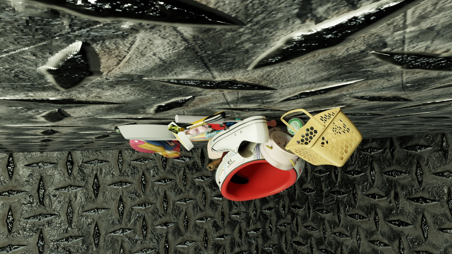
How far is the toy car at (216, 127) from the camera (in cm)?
90.2
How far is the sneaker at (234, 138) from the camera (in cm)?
96.4
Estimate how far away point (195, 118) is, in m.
0.823
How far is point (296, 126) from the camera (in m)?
0.964
